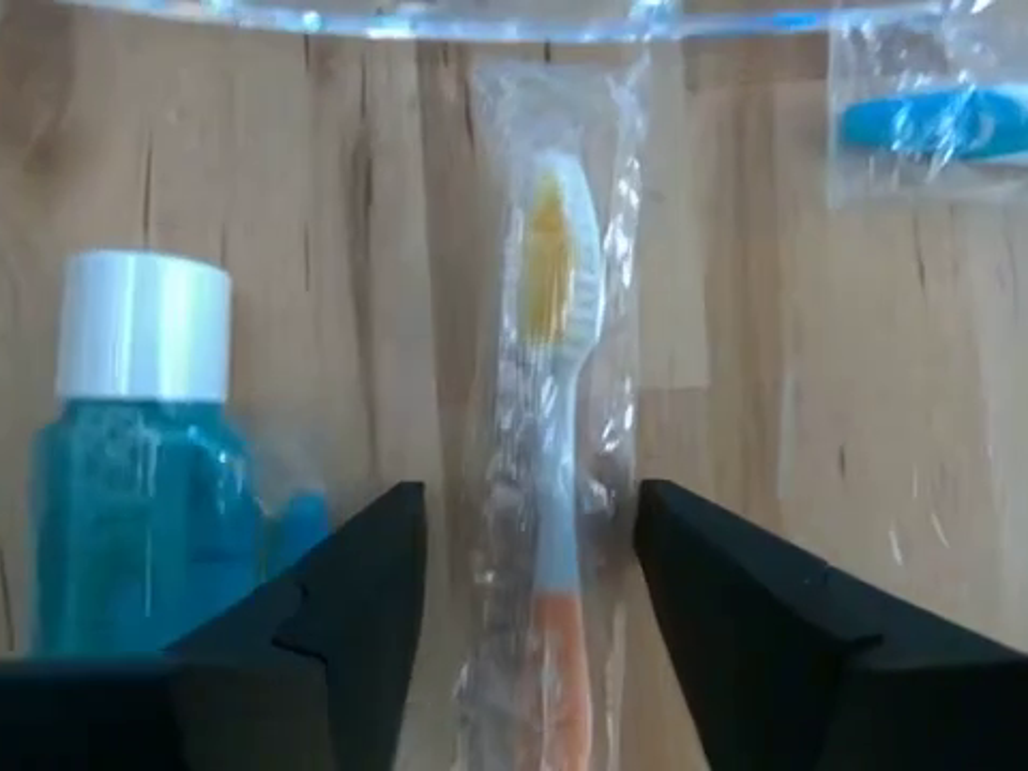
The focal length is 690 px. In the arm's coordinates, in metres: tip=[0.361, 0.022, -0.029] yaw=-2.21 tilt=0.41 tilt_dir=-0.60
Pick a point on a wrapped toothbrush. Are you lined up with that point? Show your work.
Wrapped toothbrush: at (547, 407)
Where the gripper would land: (544, 502)
Offset right in the image ≈ -0.002 m
Offset up in the image ≈ 0.015 m
Image right, in the arm's axes = (cos(yaw), sin(yaw)) = (cos(-2.21), sin(-2.21)) = (-0.597, -0.803)
Image up, in the arm's axes = (-sin(yaw), cos(yaw)) = (0.803, -0.597)
Move = offset right × image right + offset up × image up = -0.002 × (-0.597, -0.803) + 0.015 × (0.803, -0.597) = (0.013, -0.007) m
New position = tip + move = (0.361, 0.022) + (0.013, -0.007) = (0.374, 0.015) m
Length of the move = √(0.013² + (-0.007)²) = 0.015 m
Lined up (within 0.02 m)? 0.015 < 0.02, so yes
